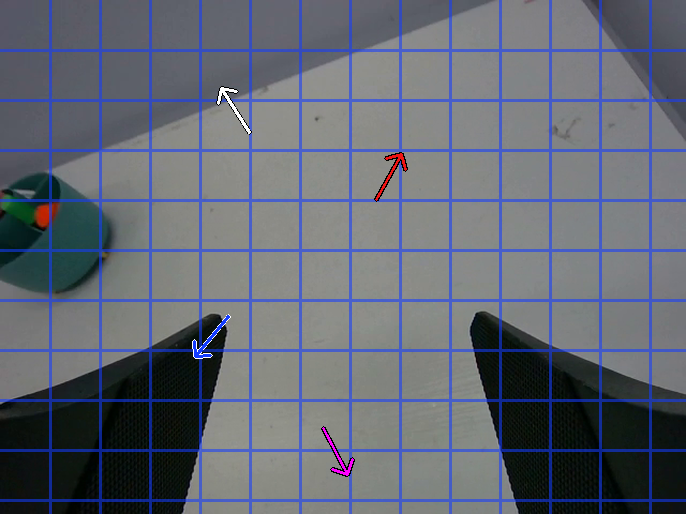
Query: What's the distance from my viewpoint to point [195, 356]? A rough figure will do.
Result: approx. 5 inches
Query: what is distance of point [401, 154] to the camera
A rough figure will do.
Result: approx. 20 inches
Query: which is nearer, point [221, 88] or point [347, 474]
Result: point [347, 474]
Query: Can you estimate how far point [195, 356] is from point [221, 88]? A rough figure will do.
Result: approx. 26 inches
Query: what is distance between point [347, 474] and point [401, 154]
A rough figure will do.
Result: approx. 14 inches
